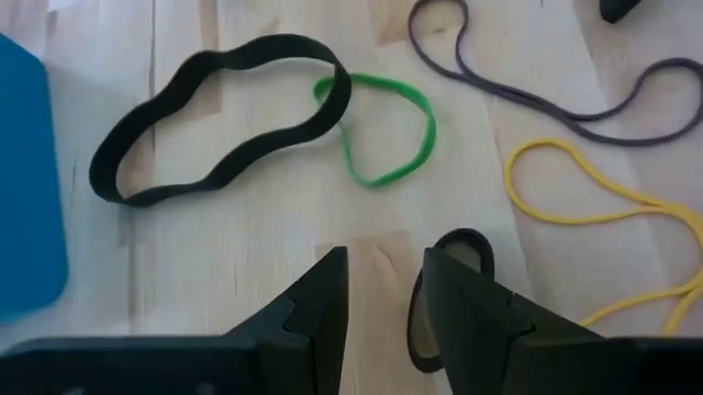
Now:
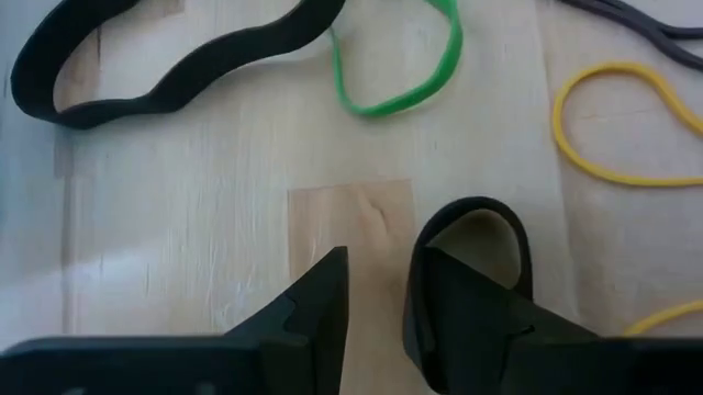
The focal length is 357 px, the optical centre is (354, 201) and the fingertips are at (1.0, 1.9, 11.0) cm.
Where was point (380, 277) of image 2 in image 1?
[389, 305]
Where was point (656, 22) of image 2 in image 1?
[564, 111]
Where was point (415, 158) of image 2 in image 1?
[410, 215]
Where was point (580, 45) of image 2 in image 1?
[518, 127]
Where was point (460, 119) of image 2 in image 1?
[440, 184]
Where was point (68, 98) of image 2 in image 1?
[129, 182]
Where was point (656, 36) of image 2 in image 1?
[566, 120]
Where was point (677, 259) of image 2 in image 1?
[601, 274]
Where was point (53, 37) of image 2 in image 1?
[120, 137]
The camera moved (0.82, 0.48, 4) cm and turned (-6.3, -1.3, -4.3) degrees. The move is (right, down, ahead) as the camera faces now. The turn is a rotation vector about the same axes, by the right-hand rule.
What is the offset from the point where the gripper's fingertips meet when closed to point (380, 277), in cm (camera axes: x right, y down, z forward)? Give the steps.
Match in image 1: (389, 305)
Lens distortion: small, but there's too little parallax to triangulate reliably
Depth by eye ≈ 11.4 cm
Right of the camera = (x - centre x) * depth / focal length = (380 - 354) * 11.4 / 357 = 0.8 cm
Down from the camera = (y - centre y) * depth / focal length = (277 - 201) * 11.4 / 357 = 2.4 cm
Offset = (right, down, depth) - fingertips = (0.8, 2.4, 11.4) - (1.0, 1.9, 11.0) = (-0.2, 0.5, 0.4) cm
Between the fingers? yes
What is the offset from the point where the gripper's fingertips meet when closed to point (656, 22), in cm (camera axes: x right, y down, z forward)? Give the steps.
Match in image 1: (564, 111)
Lens distortion: small
Corrected for the turn = (564, 111) rotated by (6.3, 1.3, 4.3) degrees = (590, 84)
Parallax in x = 590 - 656 = -66 px
Pixels from centre = 590 - 354 = 236 px
Depth = (focal length * move right - pixels from centre * move ahead) / parallax = (357 * 0.82 - 236 * 4) / (-66) = (292.74 - 944) / (-66) = -651.26 / (-66) = 9.9 cm
Right of the camera = (x - centre x) * depth / focal length = (656 - 354) * 9.9 / 357 = 8.4 cm
Down from the camera = (y - centre y) * depth / focal length = (22 - 201) * 9.9 / 357 = -5.0 cm
Offset = (right, down, depth) - fingertips = (8.4, -5.0, 9.9) - (1.0, 1.9, 11.0) = (7.4, -6.9, -1.1) cm
Between the fingers? no
